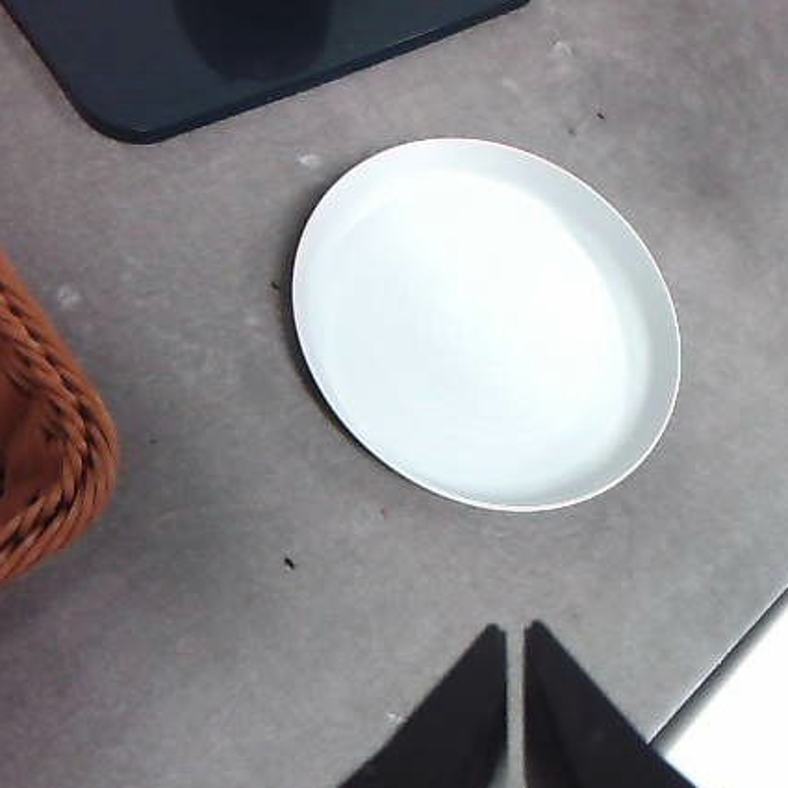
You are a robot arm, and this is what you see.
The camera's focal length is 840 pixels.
Q1. The white plate near (488, 329) — how wide is it in reality, in millimetres?
A1. 188

Q2. closest to cam between the white plate near (488, 329) and the wicker basket near (13, 449)?
A2. wicker basket

Q3. Taking depth into account, what's the distance between the wicker basket near (13, 449) and the white plate near (488, 329), in millimetres?
A3. 201

